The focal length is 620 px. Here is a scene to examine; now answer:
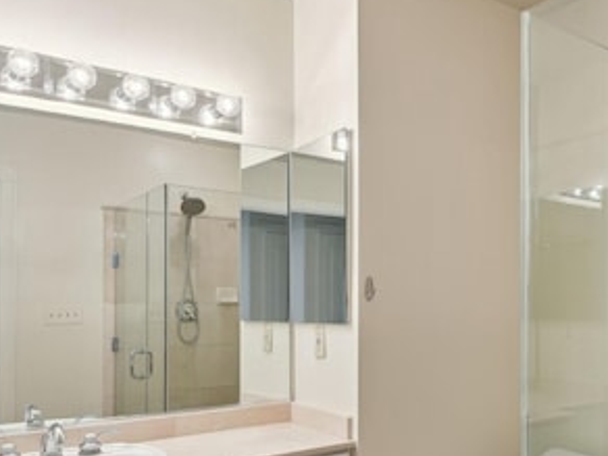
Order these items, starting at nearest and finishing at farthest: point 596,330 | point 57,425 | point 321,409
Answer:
1. point 596,330
2. point 57,425
3. point 321,409

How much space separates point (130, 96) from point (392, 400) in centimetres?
143

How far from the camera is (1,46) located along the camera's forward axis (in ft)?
7.26

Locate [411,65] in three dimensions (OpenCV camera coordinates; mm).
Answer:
(421, -608, 2431)

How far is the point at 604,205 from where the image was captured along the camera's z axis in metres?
1.62

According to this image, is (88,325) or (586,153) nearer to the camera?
(586,153)

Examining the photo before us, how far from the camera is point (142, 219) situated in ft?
7.70

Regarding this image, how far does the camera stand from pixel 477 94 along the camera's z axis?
2605 millimetres

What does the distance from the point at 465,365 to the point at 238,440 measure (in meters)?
0.94

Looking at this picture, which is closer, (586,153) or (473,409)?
(586,153)

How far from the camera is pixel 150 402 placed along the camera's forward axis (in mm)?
2256

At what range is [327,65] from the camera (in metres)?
2.49

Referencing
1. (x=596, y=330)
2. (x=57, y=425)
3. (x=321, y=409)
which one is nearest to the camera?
(x=596, y=330)

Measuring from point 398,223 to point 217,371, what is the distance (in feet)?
2.92

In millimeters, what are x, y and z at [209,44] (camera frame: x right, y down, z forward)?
(-339, -682, 2577)

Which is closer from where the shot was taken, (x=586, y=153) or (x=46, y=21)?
(x=586, y=153)

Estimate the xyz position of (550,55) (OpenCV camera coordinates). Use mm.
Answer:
(706, -487, 1758)

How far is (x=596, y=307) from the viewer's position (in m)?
1.62

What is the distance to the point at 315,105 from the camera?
8.36 ft

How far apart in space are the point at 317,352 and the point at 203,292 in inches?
19.2

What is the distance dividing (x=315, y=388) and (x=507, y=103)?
1476 mm

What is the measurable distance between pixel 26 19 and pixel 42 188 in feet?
1.79

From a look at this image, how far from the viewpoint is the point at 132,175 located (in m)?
2.36
